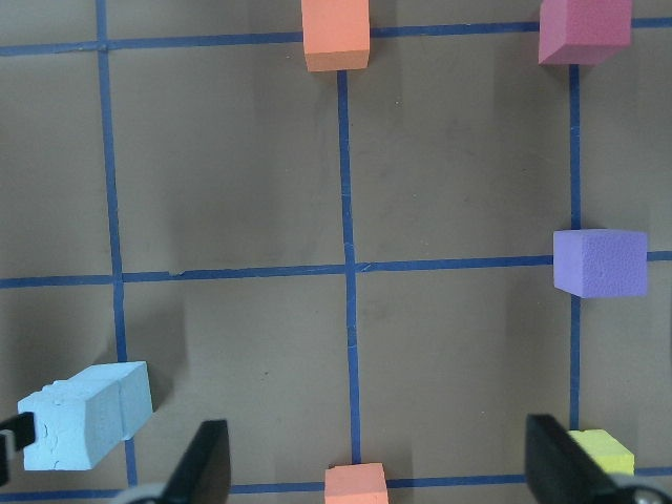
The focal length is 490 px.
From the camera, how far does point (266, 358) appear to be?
0.52 meters

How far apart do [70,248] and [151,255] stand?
0.279ft

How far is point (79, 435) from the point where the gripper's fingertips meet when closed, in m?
0.35

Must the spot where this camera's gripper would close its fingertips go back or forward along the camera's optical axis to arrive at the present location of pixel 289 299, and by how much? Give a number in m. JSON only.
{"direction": "forward", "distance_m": 0.354}

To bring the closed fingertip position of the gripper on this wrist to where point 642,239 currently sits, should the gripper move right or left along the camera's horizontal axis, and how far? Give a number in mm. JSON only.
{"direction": "right", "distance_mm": 262}

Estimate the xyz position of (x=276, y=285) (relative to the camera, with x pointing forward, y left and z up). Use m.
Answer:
(0.513, 0.065, -0.035)

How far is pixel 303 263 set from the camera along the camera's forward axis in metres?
0.51

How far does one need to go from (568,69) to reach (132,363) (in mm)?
540

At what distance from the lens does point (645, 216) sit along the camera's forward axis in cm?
50.5

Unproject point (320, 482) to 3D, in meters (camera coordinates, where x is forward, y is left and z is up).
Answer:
(0.531, 0.019, -0.251)

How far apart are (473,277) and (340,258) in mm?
140

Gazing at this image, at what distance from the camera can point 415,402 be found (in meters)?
0.52

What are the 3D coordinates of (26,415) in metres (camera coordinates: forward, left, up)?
(0.394, 0.253, -0.133)

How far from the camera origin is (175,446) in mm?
528

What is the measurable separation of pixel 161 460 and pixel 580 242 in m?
0.48

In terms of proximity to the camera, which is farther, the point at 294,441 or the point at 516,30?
the point at 294,441

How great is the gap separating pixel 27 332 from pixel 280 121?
0.35 m

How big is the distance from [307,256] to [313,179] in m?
0.08

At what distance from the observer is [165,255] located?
0.51 meters

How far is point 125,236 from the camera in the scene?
509 millimetres

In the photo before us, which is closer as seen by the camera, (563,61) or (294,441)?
(563,61)

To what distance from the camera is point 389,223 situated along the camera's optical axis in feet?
1.66

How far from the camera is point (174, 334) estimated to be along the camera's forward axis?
1.697ft

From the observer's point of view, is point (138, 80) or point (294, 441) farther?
point (294, 441)

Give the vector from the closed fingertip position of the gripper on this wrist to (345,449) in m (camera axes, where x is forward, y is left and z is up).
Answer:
(0.367, 0.003, -0.156)
